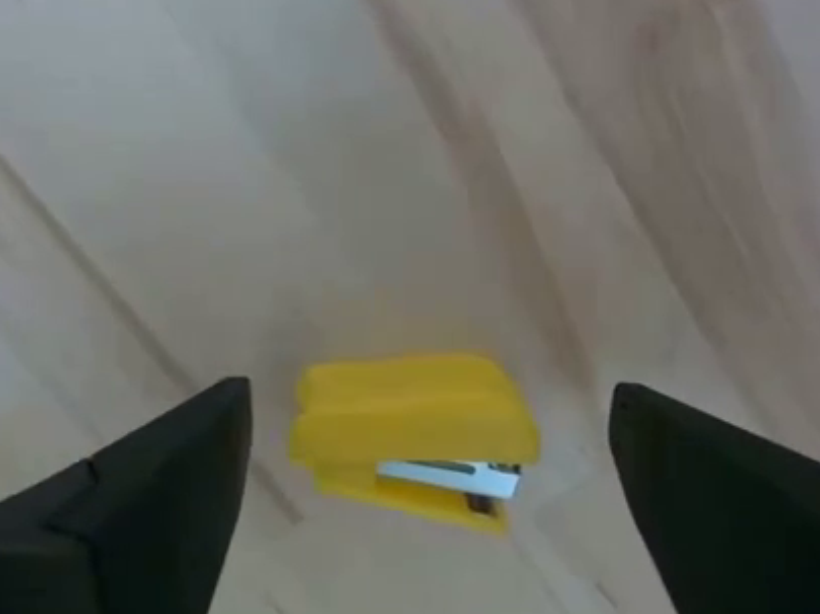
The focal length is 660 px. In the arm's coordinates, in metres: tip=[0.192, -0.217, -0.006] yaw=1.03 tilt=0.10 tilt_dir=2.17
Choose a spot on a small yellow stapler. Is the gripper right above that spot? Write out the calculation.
Small yellow stapler: at (412, 424)
Spot straight below the gripper: (434, 407)
Offset right in the picture ≈ -0.005 m
Offset up in the picture ≈ 0.003 m
Picture right, in the arm's axes = (cos(yaw), sin(yaw)) = (cos(1.03), sin(1.03)) = (0.515, 0.857)
Picture up, in the arm's axes = (-sin(yaw), cos(yaw)) = (-0.857, 0.515)
Move = offset right × picture right + offset up × picture up = -0.005 × (0.515, 0.857) + 0.003 × (-0.857, 0.515) = (-0.005, -0.003) m
Goal = tip + move = (0.192, -0.217) + (-0.005, -0.003) = (0.187, -0.220) m
Distance to move = √((-0.005)² + (-0.003)²) = 0.006 m
Lined up (within 0.02 m)? 0.006 < 0.02, so yes
